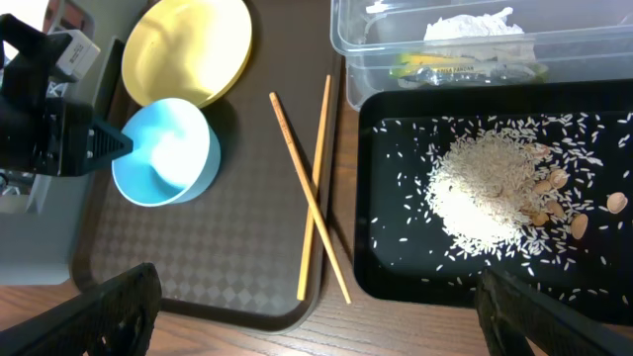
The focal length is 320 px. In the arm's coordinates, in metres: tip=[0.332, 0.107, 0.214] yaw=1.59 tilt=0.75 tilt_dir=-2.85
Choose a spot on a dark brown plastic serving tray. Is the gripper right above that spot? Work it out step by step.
Dark brown plastic serving tray: at (221, 241)
Spot straight below the gripper: (372, 280)
Error right in the image ≈ -0.159 m
Error up in the image ≈ 0.038 m
Image right, in the arm's axes = (cos(yaw), sin(yaw)) = (cos(1.59), sin(1.59)) = (-0.019, 1.000)
Image up, in the arm's axes = (-sin(yaw), cos(yaw)) = (-1.000, -0.019)
Move = error right × image right + error up × image up = -0.159 × (-0.019, 1.000) + 0.038 × (-1.000, -0.019) = (-0.035, -0.160) m
Target = tip + move = (0.332, 0.107) + (-0.035, -0.160) = (0.297, -0.053) m
Length of the move = √((-0.035)² + (-0.160)²) = 0.164 m
Lined up (within 0.02 m)? 0.164 ≥ 0.02, so no
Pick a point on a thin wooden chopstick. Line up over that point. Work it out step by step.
Thin wooden chopstick: at (302, 173)
Spot straight below the gripper: (372, 280)
Error right in the image ≈ -0.066 m
Error up in the image ≈ 0.104 m
Image right, in the arm's axes = (cos(yaw), sin(yaw)) = (cos(1.59), sin(1.59)) = (-0.019, 1.000)
Image up, in the arm's axes = (-sin(yaw), cos(yaw)) = (-1.000, -0.019)
Move = error right × image right + error up × image up = -0.066 × (-0.019, 1.000) + 0.104 × (-1.000, -0.019) = (-0.103, -0.068) m
Target = tip + move = (0.332, 0.107) + (-0.103, -0.068) = (0.229, 0.039) m
Length of the move = √((-0.103)² + (-0.068)²) = 0.123 m
Lined up before moving (within 0.02 m)? 0.123 ≥ 0.02, so no
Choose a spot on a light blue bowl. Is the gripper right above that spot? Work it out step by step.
Light blue bowl: at (163, 174)
Spot straight below the gripper: (372, 280)
Error right in the image ≈ -0.240 m
Error up in the image ≈ 0.118 m
Image right, in the arm's axes = (cos(yaw), sin(yaw)) = (cos(1.59), sin(1.59)) = (-0.019, 1.000)
Image up, in the arm's axes = (-sin(yaw), cos(yaw)) = (-1.000, -0.019)
Move = error right × image right + error up × image up = -0.240 × (-0.019, 1.000) + 0.118 × (-1.000, -0.019) = (-0.113, -0.242) m
Target = tip + move = (0.332, 0.107) + (-0.113, -0.242) = (0.219, -0.135) m
Length of the move = √((-0.113)² + (-0.242)²) = 0.267 m
Lined up (within 0.02 m)? 0.267 ≥ 0.02, so no
